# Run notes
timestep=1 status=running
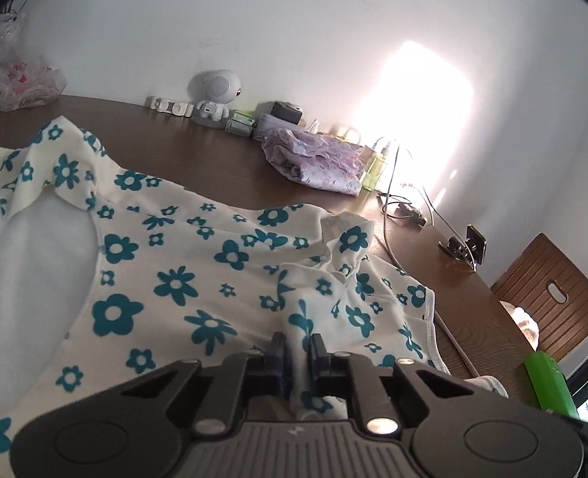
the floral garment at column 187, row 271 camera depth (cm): 18.4
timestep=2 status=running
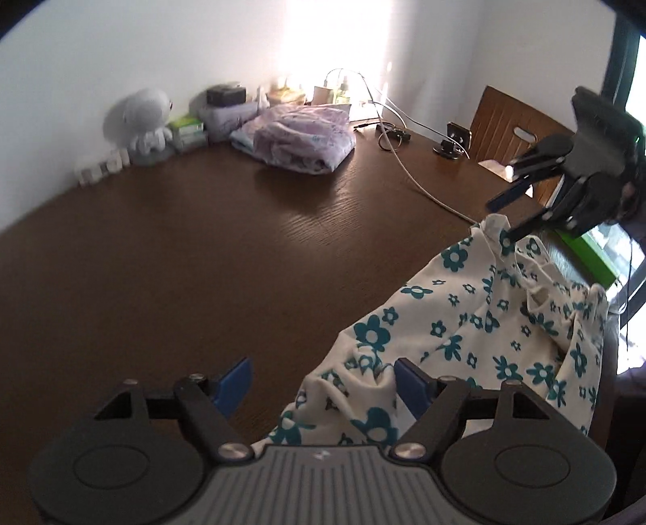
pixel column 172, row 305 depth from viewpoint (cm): 23.4
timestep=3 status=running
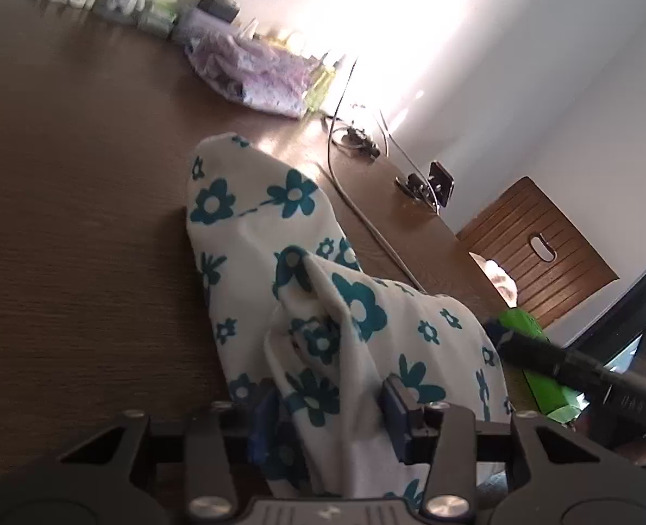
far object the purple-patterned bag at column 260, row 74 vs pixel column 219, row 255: purple-patterned bag at column 260, row 74
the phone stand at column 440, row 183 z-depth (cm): 67.6
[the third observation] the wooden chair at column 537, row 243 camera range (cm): 90.9
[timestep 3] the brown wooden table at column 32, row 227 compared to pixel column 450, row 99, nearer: brown wooden table at column 32, row 227
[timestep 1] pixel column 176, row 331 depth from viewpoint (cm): 13.9
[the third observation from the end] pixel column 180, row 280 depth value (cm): 17.4
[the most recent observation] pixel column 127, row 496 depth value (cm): 5.4
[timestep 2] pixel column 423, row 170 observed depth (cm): 46.8
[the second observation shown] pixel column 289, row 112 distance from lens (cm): 39.7
